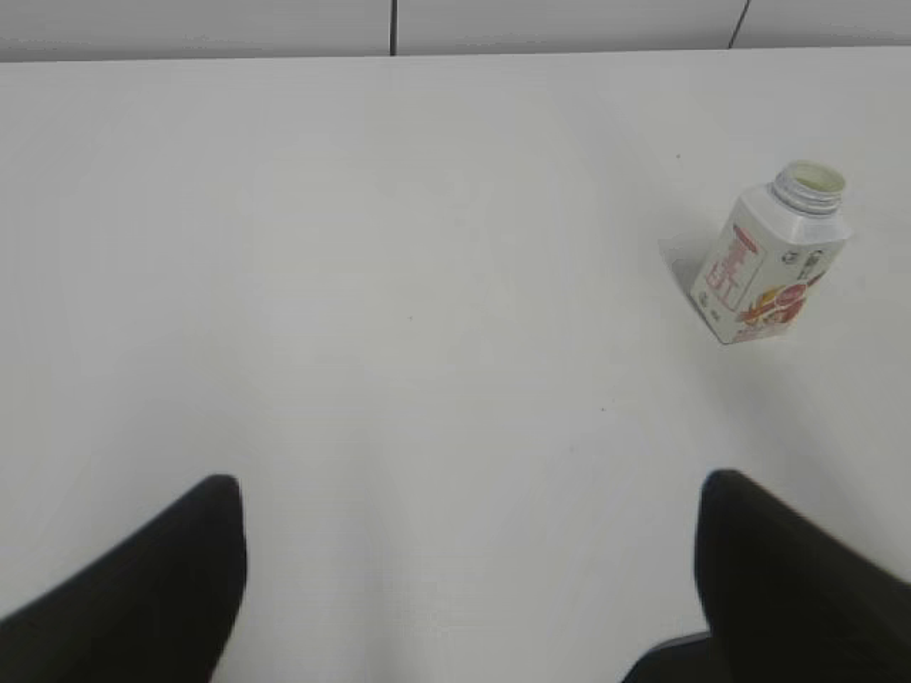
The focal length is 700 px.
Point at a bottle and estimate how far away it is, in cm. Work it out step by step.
Position in the image: (786, 234)
Edges: (716, 334), (827, 167)
Apparent size = √((827 - 716)² + (334 - 167)²) = 201 px
True size ≈ 12.1 cm
Distance from the camera = focal length × true size / apparent size = 700 × 12.1 / 201 = 42.1 cm
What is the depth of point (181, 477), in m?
0.367
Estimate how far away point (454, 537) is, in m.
0.357
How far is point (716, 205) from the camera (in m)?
0.556
